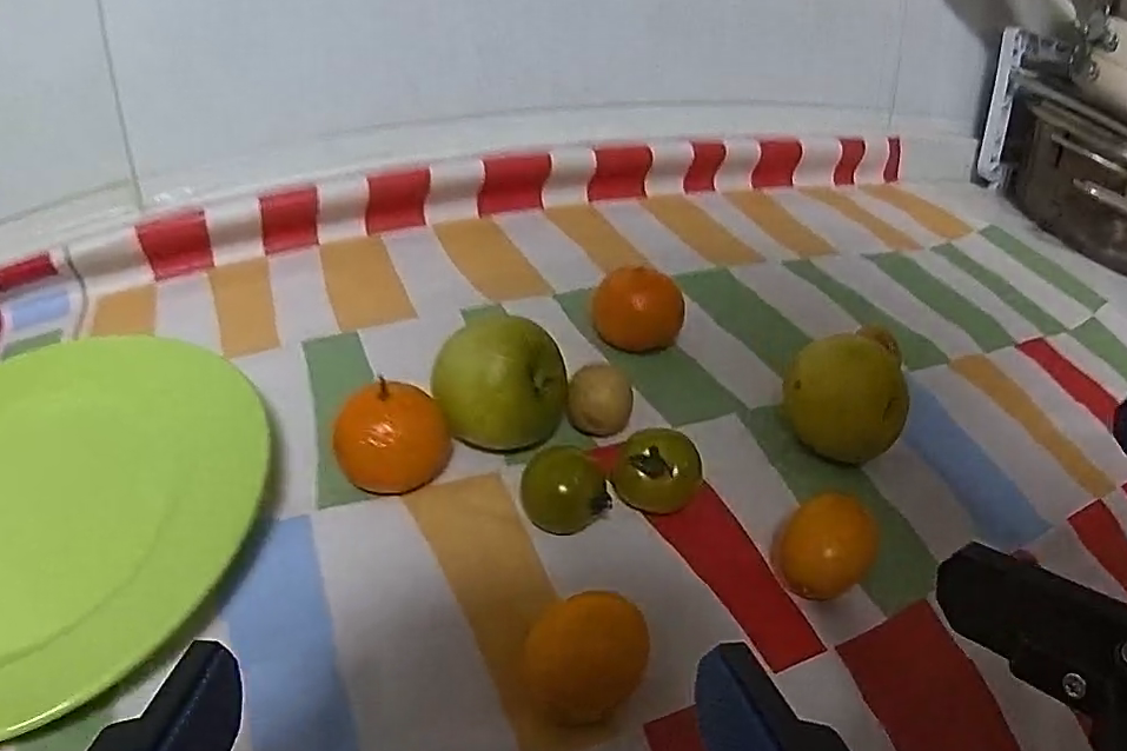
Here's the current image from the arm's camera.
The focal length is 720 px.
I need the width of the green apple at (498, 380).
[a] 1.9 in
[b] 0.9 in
[a]
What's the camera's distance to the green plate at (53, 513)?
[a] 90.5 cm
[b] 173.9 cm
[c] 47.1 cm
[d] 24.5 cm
[d]
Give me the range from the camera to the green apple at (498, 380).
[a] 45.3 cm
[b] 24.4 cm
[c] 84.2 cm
[b]
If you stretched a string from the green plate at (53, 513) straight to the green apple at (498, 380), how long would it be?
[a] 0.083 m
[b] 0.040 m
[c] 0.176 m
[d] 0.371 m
[c]
